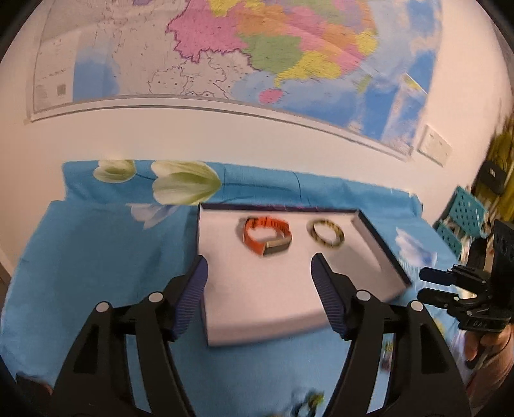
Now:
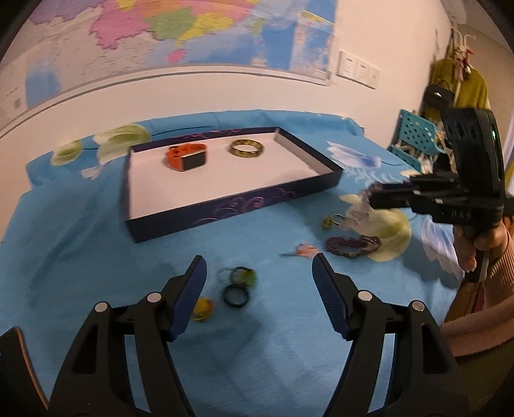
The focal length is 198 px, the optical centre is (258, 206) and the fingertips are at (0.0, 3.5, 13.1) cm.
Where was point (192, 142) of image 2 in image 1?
[273, 215]
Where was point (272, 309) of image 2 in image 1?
out of view
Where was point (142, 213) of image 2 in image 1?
[218, 316]
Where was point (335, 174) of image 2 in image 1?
[406, 291]
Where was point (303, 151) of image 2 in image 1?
[378, 247]
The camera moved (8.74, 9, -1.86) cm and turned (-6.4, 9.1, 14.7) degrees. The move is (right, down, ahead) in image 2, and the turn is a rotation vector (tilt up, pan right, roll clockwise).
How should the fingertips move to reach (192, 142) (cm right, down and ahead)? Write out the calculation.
In image 1: (273, 215)
Lens distortion: too large to triangulate
Depth by eye ≈ 31.8 cm
Right of the camera ≈ -11.5 cm
Down from the camera ≈ -11.1 cm
From the fingertips = (right, down, depth) - fingertips = (-11.5, -11.1, 31.8) - (0.0, 3.5, 13.1) = (-11.5, -14.6, 18.7) cm
If I closed now, would that point be between the fingertips? no
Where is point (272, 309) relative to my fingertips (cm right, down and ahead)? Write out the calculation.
In image 1: out of view, so can't triangulate
Depth by eye ≈ 14.3 cm
Right of the camera ≈ 1.1 cm
Down from the camera ≈ 8.3 cm
From the fingertips = (right, down, depth) - fingertips = (1.1, 8.3, 14.3) - (0.0, 3.5, 13.1) = (1.1, 4.8, 1.2) cm
If I closed now, would that point be between the fingertips? no
